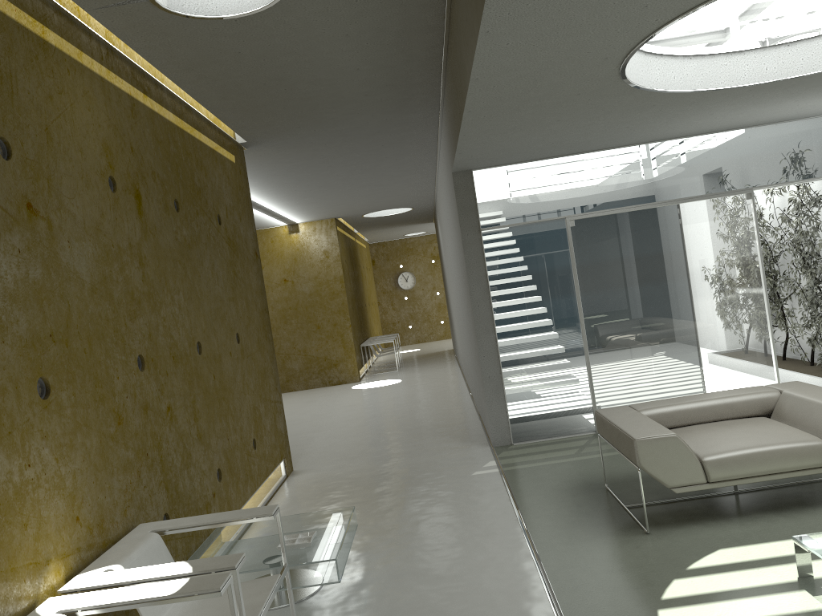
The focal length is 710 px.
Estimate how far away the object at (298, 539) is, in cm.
403.6
